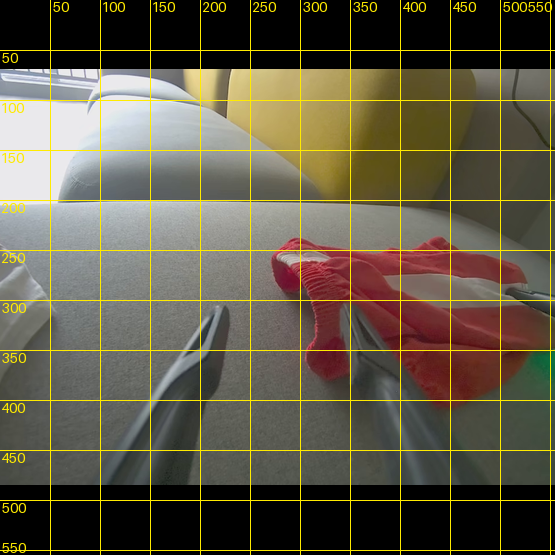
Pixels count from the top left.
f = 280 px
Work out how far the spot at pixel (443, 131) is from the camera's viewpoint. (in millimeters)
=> 667
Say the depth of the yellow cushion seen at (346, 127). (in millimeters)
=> 686
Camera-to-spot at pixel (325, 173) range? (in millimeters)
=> 763
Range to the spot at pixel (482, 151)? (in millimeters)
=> 695
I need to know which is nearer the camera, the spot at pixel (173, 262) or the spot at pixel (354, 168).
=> spot at pixel (173, 262)
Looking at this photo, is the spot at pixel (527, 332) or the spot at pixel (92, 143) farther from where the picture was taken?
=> spot at pixel (92, 143)
